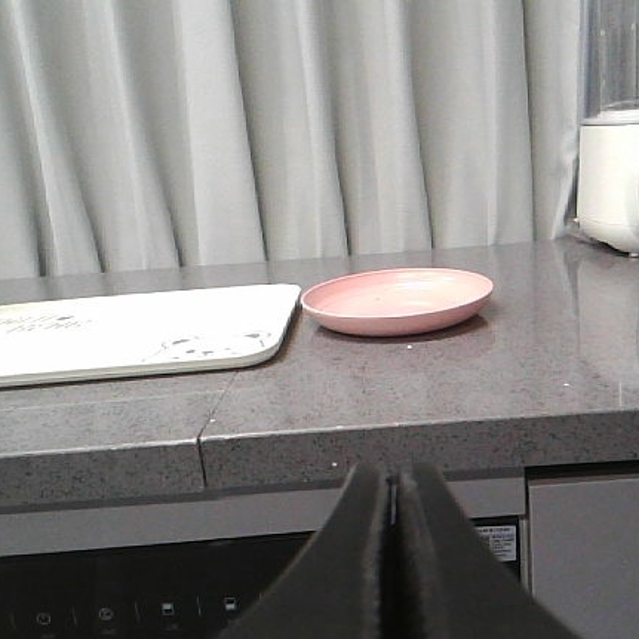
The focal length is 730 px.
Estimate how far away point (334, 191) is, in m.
1.105
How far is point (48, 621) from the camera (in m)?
0.573
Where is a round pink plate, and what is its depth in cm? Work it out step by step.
Position in the image: (417, 300)
Edges: (301, 302), (484, 302)
Span in the image = 484 − 301 = 183 px
Real span ≈ 19.1 cm
Depth = focal length × real span ÷ span in the image = 730 × 19.1 ÷ 183 = 76.2 cm
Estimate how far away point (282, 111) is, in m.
1.088
